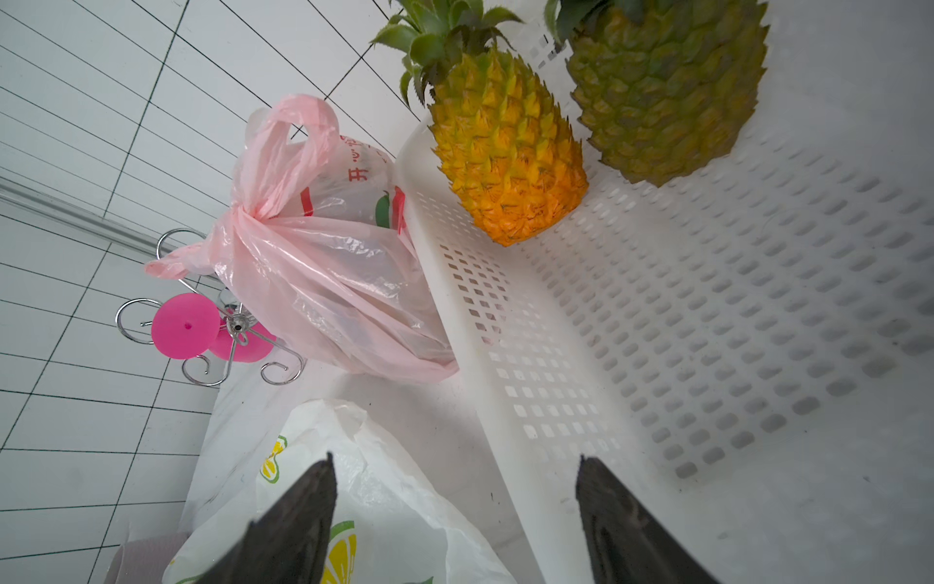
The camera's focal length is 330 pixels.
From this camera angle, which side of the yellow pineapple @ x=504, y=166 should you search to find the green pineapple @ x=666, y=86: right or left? Right
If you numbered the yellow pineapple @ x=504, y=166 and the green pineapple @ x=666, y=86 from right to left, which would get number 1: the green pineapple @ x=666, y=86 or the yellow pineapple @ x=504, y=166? The green pineapple
